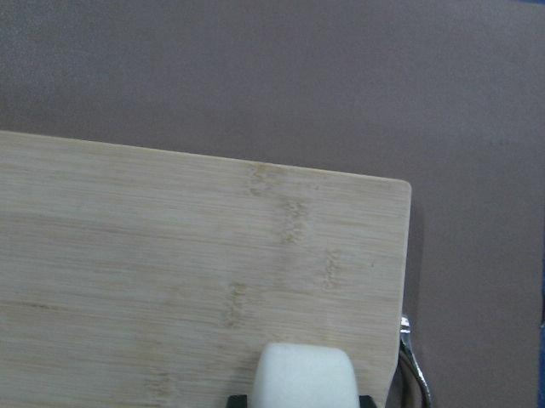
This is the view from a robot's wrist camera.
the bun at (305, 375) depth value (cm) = 13.9
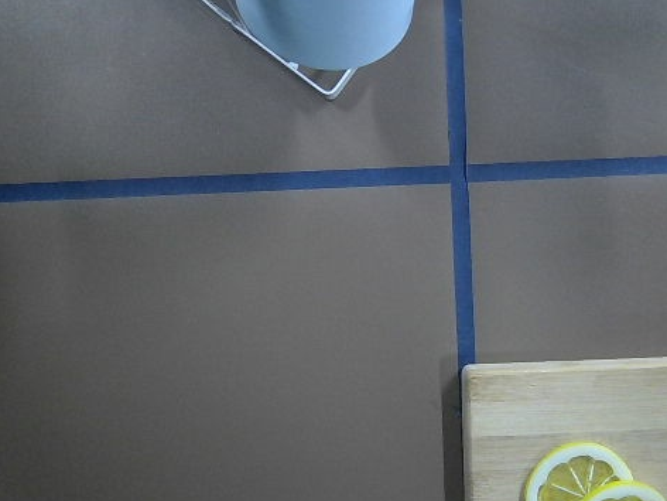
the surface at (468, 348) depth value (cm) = 36.0
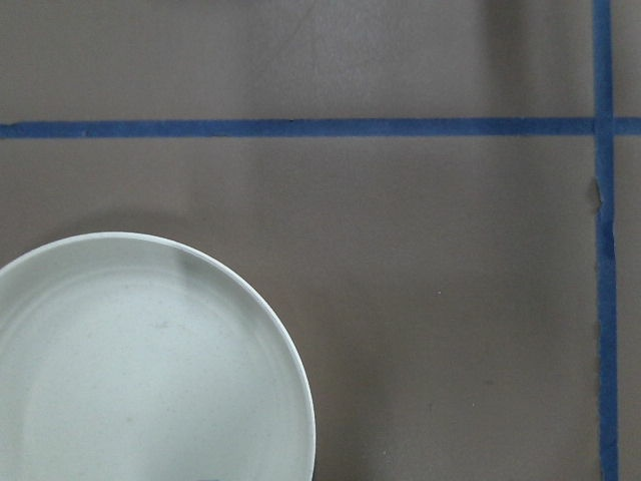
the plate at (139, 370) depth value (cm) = 25.5
